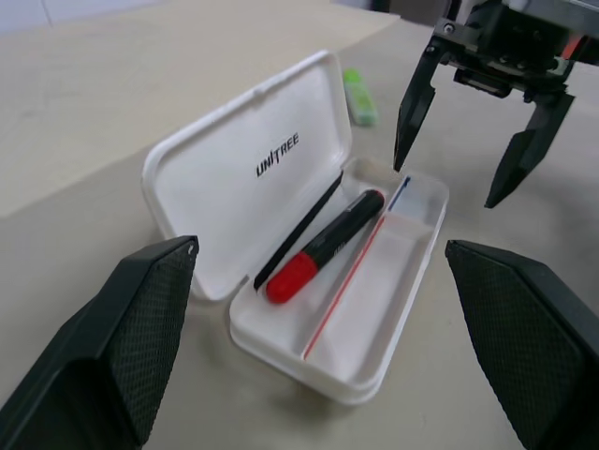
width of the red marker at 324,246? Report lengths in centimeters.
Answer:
1.4
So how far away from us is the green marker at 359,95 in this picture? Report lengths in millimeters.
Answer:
363
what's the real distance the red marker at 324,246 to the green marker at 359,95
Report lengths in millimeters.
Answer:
227
